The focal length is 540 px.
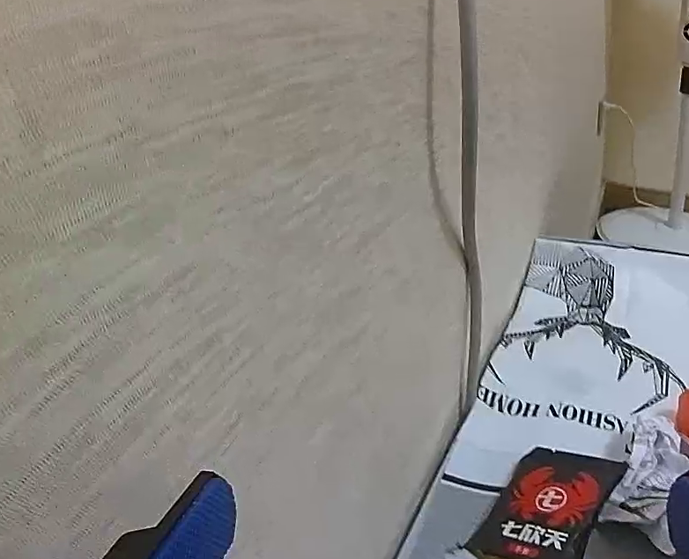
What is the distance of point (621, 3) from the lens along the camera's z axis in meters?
1.154

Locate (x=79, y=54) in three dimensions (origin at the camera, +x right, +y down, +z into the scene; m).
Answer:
(-0.051, -0.042, 0.087)

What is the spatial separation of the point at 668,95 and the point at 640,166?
227 millimetres

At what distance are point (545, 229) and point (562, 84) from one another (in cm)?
17.3

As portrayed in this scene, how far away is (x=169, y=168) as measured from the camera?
0.114m

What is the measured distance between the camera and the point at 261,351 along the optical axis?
0.153m

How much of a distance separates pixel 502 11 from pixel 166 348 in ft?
0.980

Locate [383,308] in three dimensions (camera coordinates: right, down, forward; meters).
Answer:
(0.016, 0.012, 0.223)

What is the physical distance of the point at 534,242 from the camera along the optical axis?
1.704ft

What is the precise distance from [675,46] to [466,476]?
4.481 feet

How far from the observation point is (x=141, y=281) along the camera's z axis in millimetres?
112

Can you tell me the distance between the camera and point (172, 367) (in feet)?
0.402

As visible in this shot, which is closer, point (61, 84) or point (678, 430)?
point (61, 84)

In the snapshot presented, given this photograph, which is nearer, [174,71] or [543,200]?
[174,71]

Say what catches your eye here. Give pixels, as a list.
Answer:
- grey cable (467, 100)

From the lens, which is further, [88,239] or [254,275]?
[254,275]

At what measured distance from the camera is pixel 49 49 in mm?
81

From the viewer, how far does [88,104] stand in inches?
3.62
